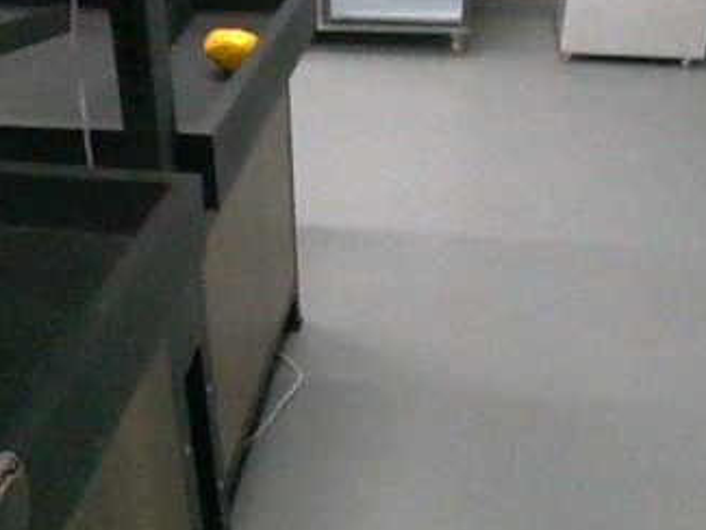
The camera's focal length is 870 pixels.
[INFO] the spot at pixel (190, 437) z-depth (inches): 44.0
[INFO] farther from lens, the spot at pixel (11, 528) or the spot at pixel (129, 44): spot at pixel (129, 44)
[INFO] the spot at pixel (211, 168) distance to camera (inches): 39.3
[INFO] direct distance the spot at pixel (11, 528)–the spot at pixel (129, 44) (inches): 34.6
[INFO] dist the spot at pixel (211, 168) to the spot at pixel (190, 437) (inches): 14.3
